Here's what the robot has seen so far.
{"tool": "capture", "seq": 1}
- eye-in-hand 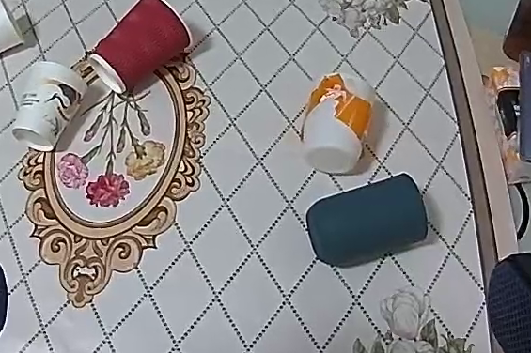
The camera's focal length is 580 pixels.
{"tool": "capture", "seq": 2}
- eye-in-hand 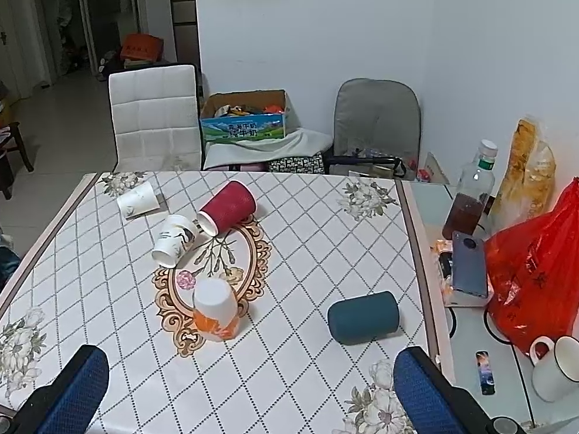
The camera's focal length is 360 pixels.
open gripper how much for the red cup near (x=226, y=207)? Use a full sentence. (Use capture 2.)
The physical width of the red cup near (x=226, y=207) comes out to 8.3 cm.
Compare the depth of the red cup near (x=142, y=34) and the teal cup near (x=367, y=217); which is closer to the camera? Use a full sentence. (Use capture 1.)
When the red cup near (x=142, y=34) and the teal cup near (x=367, y=217) are compared by distance to the camera, the closer is the teal cup.
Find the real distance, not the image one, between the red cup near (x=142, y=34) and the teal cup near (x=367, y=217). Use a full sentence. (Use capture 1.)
The red cup near (x=142, y=34) and the teal cup near (x=367, y=217) sit about 36.5 cm from each other.
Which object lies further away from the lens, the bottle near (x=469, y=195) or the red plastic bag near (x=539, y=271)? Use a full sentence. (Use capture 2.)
Between the bottle near (x=469, y=195) and the red plastic bag near (x=539, y=271), the more distant from the lens is the bottle.
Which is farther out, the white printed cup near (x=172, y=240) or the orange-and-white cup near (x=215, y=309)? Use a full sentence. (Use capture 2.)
Between the white printed cup near (x=172, y=240) and the orange-and-white cup near (x=215, y=309), the more distant from the lens is the white printed cup.
